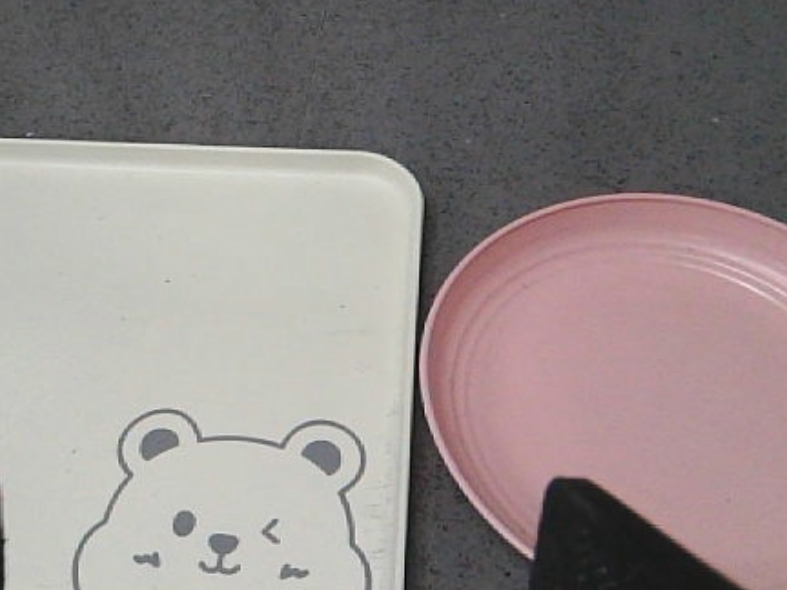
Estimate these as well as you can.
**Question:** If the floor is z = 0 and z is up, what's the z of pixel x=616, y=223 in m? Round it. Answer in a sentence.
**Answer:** Pixel x=616, y=223 is 0.02 m above the floor.

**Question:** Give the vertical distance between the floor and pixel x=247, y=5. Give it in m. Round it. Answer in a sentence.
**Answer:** Pixel x=247, y=5 is 0.00 m above the floor.

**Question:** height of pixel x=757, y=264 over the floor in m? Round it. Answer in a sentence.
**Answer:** Measured up from the floor, pixel x=757, y=264 is at 0.02 m.

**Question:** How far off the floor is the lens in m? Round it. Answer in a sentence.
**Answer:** The lens's height over the floor is 0.34 m.

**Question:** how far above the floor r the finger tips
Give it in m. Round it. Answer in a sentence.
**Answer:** To bring its tips level with the floor, the hand must descend 0.23 m.

